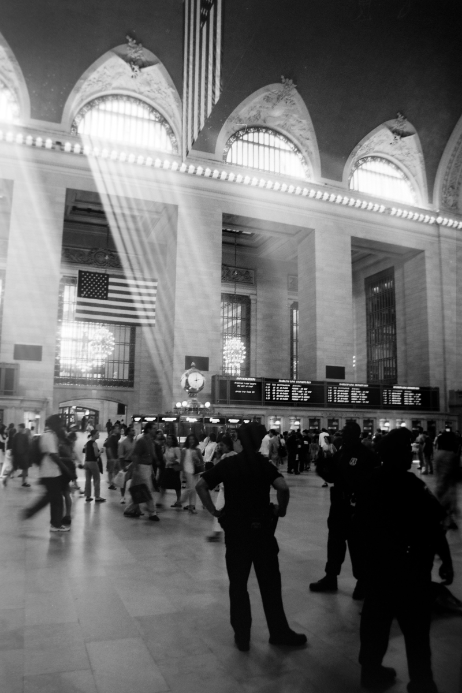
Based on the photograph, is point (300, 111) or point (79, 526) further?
point (300, 111)

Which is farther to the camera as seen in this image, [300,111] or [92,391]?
[92,391]

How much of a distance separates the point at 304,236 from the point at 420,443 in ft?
40.9

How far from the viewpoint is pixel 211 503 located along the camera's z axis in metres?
3.45

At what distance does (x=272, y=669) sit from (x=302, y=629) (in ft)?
2.28

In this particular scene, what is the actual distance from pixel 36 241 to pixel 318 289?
12140mm

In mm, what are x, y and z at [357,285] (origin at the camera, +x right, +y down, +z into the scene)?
(7928, -3811, 33000)

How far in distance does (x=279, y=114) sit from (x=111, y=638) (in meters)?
24.4

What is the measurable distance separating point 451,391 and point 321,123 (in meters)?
14.2

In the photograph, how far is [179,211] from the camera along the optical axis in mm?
22328

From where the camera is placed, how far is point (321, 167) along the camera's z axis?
24844mm

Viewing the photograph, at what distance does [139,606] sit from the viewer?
4.03 metres

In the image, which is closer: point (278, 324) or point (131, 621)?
point (131, 621)

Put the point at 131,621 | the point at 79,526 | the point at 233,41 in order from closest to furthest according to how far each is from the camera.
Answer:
the point at 131,621 → the point at 79,526 → the point at 233,41

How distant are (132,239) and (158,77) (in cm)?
888

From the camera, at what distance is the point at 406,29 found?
70.3 ft

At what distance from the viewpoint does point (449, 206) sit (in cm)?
2758

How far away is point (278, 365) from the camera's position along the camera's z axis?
31.2 metres

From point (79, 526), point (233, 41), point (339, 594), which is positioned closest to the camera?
point (339, 594)

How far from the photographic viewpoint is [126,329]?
103ft

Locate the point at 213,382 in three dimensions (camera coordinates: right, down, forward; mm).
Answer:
(-711, 1434, 21297)

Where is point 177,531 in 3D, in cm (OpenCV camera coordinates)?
(-71, 246, 705)

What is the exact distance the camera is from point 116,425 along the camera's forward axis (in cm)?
1609
